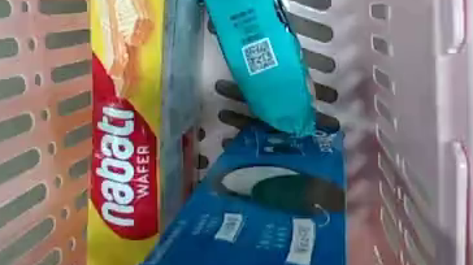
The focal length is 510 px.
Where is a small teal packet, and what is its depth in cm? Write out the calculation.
Pixel: (259, 43)
Opposite edges: (217, 32), (281, 6)
Size in pixels = √((281 − 217)² + (32 − 6)²) = 69 px
Physical size ≈ 3.4 cm
Depth = focal length × physical size / size in pixels = 510 × 3.4 / 69 = 25.1 cm
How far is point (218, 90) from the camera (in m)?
0.305
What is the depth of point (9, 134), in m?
0.213
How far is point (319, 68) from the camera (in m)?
0.298
